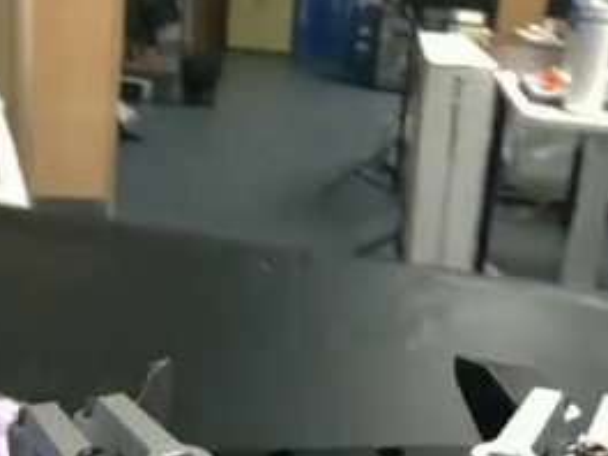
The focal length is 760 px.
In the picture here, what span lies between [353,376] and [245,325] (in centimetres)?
9.0

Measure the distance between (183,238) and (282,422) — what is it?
272 mm

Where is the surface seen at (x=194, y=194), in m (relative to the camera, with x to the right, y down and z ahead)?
(-0.494, -0.151, 3.405)

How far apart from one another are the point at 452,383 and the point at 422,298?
0.387 feet

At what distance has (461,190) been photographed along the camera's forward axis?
4.336ft

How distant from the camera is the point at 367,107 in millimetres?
5540

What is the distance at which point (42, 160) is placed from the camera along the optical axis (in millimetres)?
2756

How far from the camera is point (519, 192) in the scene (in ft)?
11.927

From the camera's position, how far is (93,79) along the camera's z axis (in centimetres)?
270.1

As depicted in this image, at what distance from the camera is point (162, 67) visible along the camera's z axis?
5419mm

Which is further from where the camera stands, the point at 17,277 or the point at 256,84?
the point at 256,84

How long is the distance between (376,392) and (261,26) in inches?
276.50

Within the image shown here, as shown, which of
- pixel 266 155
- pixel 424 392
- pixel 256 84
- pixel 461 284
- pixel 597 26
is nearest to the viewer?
pixel 424 392

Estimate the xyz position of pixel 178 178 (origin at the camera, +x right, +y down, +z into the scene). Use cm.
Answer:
(-60.1, -23.8, 361.2)

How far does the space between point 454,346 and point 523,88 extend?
44.33 inches

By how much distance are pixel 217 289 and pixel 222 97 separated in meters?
5.096

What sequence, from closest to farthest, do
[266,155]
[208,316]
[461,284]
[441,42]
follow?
[208,316] → [461,284] → [441,42] → [266,155]

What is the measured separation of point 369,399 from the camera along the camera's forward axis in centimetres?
44.4

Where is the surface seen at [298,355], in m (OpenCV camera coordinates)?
(-0.004, 0.081, 0.487)

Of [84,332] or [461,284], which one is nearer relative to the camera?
[84,332]

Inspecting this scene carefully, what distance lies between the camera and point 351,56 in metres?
7.002

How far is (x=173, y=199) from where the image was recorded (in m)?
3.313

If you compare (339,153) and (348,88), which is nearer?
(339,153)
